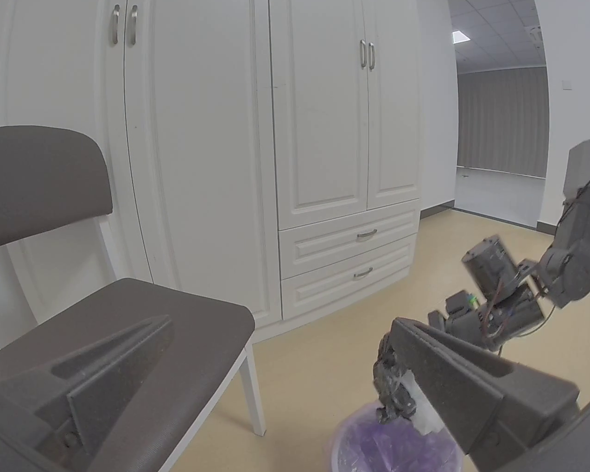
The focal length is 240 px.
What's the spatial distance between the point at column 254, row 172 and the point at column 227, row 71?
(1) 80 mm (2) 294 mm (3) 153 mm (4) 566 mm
(2) 294 mm
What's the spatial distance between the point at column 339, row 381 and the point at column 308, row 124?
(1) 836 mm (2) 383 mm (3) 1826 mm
(1) 836 mm
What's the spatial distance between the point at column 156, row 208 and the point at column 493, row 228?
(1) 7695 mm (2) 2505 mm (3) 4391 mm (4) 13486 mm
(2) 2505 mm
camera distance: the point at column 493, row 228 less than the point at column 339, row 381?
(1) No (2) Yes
(1) No
